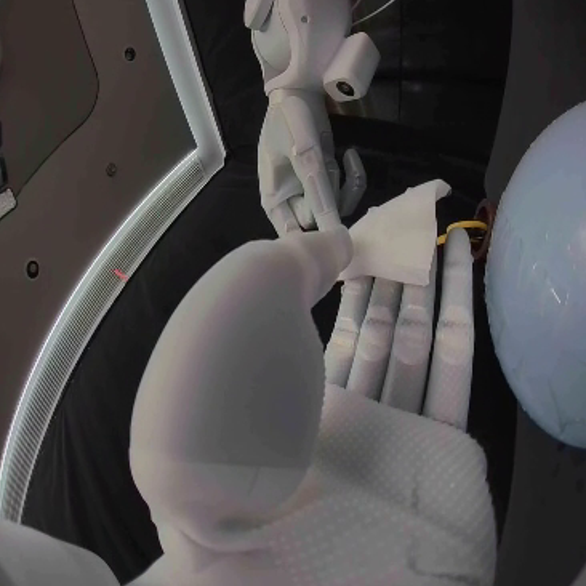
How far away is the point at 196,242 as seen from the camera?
1110 mm

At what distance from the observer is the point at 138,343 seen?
0.872 m

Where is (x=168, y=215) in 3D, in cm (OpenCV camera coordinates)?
(-81.9, -40.3, 125.6)

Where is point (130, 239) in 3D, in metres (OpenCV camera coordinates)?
(-0.992, -0.253, 1.089)

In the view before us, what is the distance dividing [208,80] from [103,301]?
53.99 inches

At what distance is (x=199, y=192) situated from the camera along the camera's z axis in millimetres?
1379

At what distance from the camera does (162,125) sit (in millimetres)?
1077

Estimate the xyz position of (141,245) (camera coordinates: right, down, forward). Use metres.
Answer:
(-0.946, -0.229, 1.150)

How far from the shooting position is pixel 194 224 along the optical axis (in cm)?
119.9

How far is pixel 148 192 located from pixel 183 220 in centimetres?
27.6

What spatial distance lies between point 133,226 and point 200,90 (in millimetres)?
882

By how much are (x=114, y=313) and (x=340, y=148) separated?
1490mm

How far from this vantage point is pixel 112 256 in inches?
40.20

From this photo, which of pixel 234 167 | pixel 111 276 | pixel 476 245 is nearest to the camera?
pixel 476 245

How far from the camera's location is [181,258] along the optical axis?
1075 mm

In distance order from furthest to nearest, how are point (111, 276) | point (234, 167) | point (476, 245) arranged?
point (234, 167)
point (111, 276)
point (476, 245)

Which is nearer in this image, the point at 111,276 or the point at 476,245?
the point at 476,245

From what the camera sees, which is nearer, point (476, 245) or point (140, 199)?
point (476, 245)

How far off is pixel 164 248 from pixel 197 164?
21.69 inches

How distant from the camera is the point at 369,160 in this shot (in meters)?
0.993

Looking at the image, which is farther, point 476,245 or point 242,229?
point 242,229

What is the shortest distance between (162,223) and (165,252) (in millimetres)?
213

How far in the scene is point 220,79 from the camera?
44.36 inches
